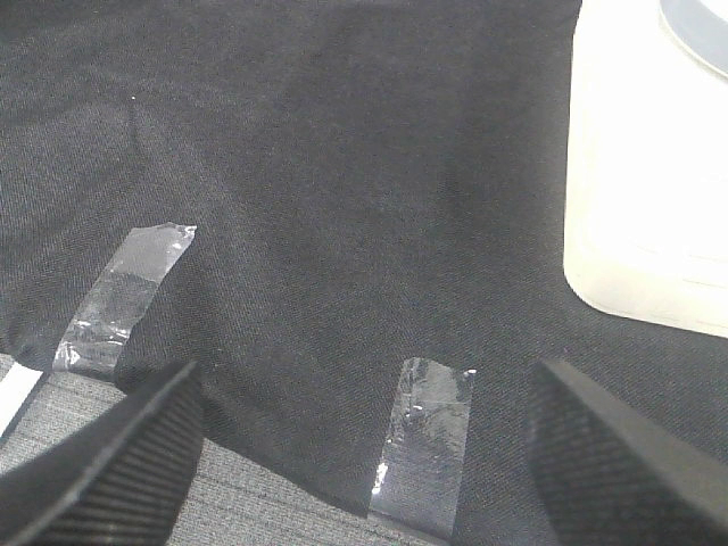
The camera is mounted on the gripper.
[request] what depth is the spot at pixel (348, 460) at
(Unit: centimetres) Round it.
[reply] ~31 centimetres.
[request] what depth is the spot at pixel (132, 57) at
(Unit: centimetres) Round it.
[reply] ~51 centimetres.
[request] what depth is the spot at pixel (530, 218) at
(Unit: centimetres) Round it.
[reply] ~41 centimetres.
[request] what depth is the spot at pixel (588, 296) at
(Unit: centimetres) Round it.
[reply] ~36 centimetres.
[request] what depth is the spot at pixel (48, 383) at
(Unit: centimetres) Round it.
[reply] ~36 centimetres.
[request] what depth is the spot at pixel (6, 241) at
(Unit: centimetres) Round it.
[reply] ~39 centimetres.
